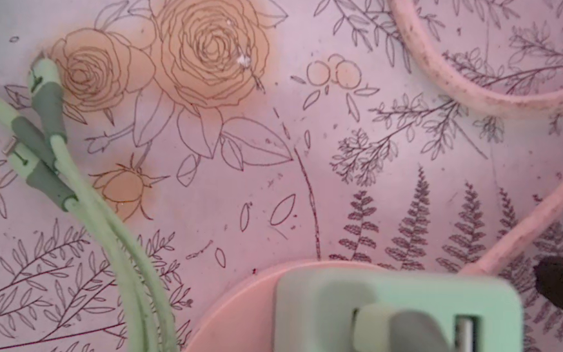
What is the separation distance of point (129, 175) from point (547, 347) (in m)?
0.154

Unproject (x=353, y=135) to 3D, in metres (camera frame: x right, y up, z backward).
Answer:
(0.024, 0.012, -0.153)

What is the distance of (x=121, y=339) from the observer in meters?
0.133

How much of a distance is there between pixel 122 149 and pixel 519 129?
13.7 centimetres

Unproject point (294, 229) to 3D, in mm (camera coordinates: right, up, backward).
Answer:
(4, -18, -145)

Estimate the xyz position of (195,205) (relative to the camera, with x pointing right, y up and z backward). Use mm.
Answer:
(-29, -10, -142)

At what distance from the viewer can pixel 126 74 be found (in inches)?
5.75

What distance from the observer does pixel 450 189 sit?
154 millimetres

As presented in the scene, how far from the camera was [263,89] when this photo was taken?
5.95 inches

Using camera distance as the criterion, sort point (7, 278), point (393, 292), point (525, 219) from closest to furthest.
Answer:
point (393, 292) < point (7, 278) < point (525, 219)

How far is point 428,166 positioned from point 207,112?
0.253 ft

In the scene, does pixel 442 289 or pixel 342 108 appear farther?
pixel 342 108

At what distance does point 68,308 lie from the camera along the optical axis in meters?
0.132

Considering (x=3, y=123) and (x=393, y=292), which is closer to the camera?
(x=393, y=292)

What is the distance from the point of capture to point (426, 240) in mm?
150

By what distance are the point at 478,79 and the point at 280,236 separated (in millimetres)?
87

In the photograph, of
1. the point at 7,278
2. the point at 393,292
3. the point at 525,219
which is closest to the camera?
the point at 393,292

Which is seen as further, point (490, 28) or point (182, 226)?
point (490, 28)

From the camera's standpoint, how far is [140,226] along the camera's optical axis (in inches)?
5.46

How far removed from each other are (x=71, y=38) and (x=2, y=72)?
24 mm

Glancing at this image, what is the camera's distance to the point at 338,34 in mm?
157

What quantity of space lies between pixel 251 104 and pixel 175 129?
1.04 inches

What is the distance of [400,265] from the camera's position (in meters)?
0.148
